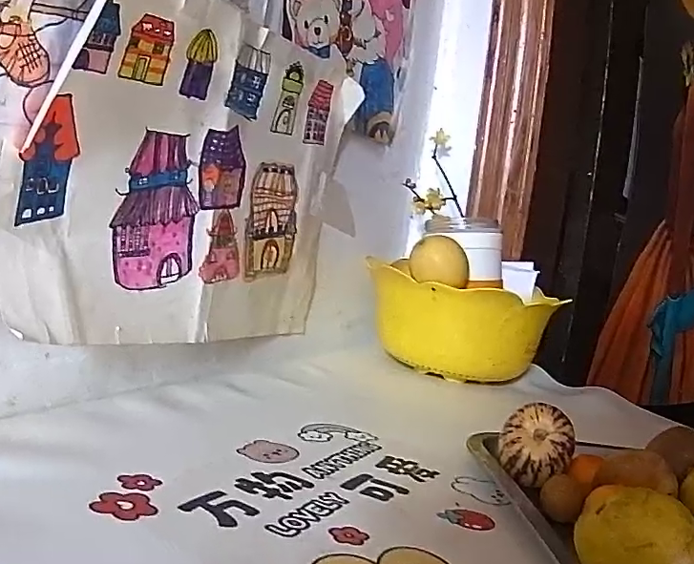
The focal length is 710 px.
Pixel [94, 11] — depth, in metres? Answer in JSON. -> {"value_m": 0.358}
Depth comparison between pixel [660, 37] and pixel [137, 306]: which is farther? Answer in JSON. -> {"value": "pixel [660, 37]"}
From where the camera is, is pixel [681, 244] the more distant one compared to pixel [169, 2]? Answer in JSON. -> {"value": true}
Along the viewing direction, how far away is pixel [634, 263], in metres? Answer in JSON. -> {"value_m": 1.121}
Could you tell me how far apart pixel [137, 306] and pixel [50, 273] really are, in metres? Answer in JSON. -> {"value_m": 0.081}
